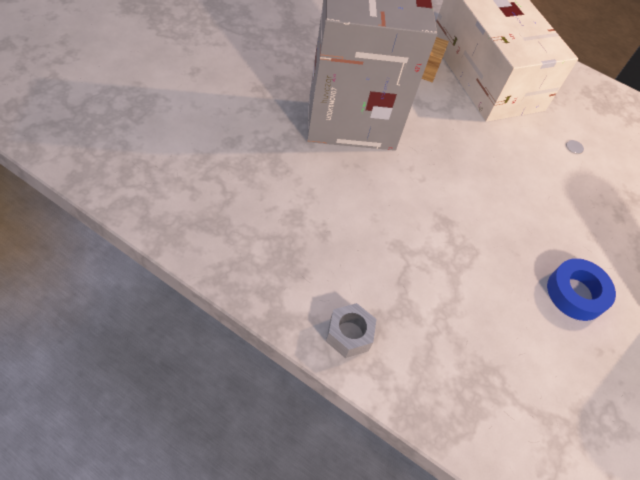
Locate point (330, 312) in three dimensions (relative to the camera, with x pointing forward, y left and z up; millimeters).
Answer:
(499, -10, -66)

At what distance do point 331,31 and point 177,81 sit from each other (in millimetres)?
227

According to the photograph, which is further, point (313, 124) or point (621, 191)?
point (621, 191)

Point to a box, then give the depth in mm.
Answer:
(368, 70), 523 mm

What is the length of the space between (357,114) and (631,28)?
6.726 ft

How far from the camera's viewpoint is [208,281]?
0.501m

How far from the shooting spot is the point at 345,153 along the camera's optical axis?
1.986ft

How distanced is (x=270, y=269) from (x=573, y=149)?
395 mm

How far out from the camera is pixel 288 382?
3.962 feet

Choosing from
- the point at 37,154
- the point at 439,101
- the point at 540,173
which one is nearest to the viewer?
the point at 37,154

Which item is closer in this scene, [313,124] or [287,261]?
[287,261]

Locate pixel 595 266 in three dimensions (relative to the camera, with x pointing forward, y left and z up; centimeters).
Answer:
(54.1, -27.0, -2.6)

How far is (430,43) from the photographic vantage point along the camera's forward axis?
496mm

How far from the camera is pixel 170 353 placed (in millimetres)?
1210

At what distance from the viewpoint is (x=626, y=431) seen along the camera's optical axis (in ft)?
1.554

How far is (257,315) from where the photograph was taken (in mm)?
489

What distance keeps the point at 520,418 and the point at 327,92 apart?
348 mm

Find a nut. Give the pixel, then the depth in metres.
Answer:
(356, 318), 0.487 metres

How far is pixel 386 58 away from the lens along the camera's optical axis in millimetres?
511
